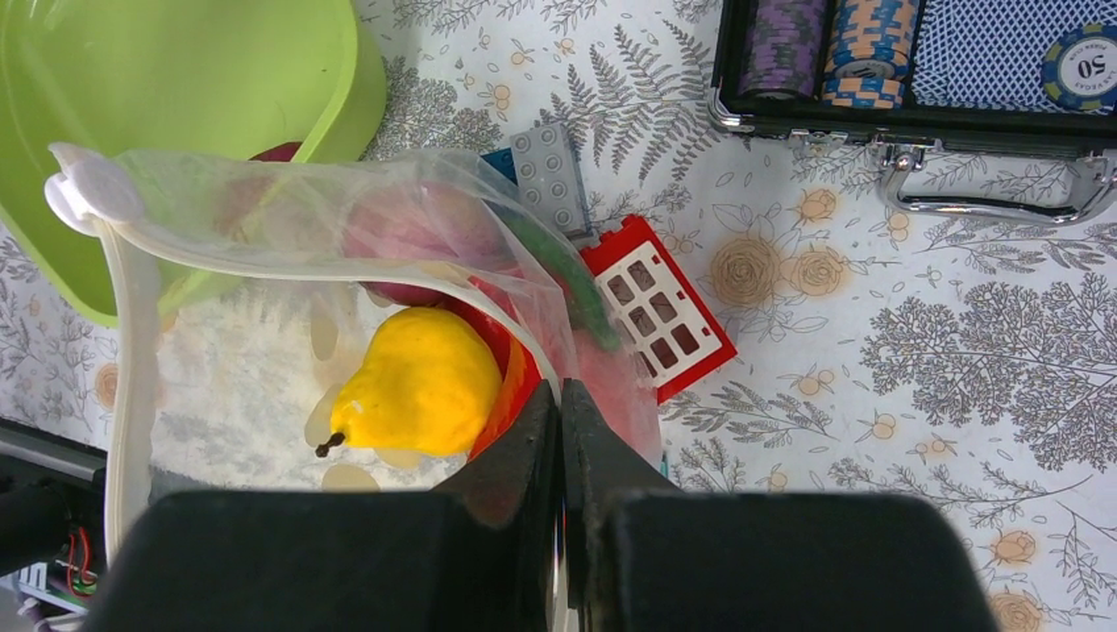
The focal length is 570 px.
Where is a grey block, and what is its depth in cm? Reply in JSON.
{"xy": [552, 196], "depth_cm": 32.7}
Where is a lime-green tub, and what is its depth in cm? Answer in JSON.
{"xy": [231, 78], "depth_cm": 42.2}
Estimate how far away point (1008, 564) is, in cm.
31.5
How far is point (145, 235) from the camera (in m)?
0.133
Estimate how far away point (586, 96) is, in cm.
36.2
